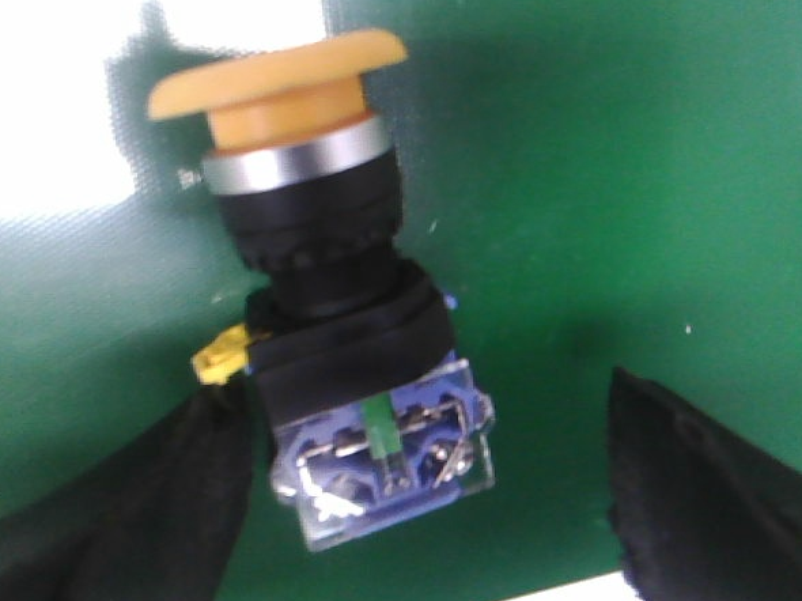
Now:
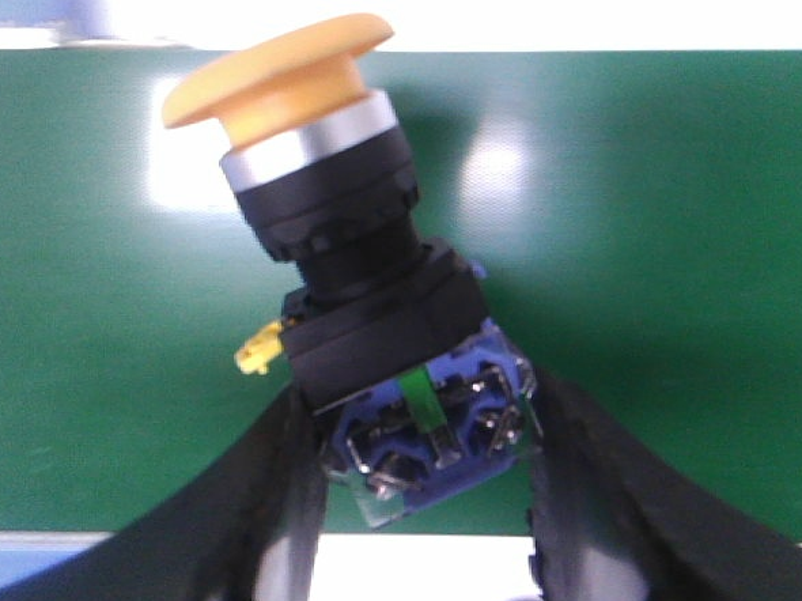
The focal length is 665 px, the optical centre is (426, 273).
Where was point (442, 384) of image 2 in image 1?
moved
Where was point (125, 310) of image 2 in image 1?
out of view
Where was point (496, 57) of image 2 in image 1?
out of view
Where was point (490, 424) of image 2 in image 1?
moved
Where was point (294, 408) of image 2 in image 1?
on the gripper
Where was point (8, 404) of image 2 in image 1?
out of view
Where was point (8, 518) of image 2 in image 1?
out of view
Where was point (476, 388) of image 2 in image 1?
moved
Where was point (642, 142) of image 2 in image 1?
out of view
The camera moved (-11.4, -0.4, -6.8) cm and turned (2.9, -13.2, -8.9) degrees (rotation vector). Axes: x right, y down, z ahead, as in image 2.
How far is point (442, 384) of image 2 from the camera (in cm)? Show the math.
In image 1: it moved, so can't triangulate
Estimated depth ≈ 11.7 cm
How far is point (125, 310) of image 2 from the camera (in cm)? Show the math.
In image 1: out of view, so can't triangulate
Estimated depth ≈ 20.7 cm
